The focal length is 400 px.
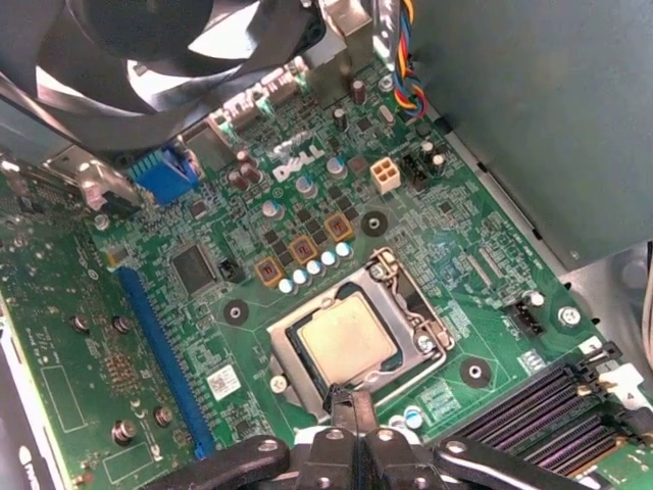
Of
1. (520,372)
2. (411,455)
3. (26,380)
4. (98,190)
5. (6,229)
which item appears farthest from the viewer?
(98,190)

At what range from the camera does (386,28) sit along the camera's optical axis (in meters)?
0.197

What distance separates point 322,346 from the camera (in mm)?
174

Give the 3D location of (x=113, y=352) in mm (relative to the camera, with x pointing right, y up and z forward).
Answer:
(-83, -40, 156)

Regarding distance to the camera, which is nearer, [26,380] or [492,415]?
[26,380]

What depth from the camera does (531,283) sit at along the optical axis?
171mm

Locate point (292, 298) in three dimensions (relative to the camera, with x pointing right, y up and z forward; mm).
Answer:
(-16, -22, 187)

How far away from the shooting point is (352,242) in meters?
0.188

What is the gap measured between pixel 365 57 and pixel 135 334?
0.170m

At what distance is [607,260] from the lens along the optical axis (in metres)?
0.176

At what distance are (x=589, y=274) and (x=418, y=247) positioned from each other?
7.6 cm

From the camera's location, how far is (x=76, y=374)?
13.4 cm

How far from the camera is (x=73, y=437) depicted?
119 millimetres

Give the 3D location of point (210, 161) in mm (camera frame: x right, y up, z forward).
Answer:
(-58, 44, 200)

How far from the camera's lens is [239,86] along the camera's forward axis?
0.154 meters

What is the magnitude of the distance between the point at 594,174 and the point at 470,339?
8.0cm

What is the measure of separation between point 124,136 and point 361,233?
0.105m

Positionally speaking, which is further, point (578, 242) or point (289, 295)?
point (289, 295)

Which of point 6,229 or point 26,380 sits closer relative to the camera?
point 26,380

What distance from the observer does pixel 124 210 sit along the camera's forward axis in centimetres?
20.5

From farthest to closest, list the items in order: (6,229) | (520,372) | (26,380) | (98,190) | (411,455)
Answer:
(98,190) → (520,372) → (6,229) → (26,380) → (411,455)

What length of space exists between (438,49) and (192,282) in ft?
0.502

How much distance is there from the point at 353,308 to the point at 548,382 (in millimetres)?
82
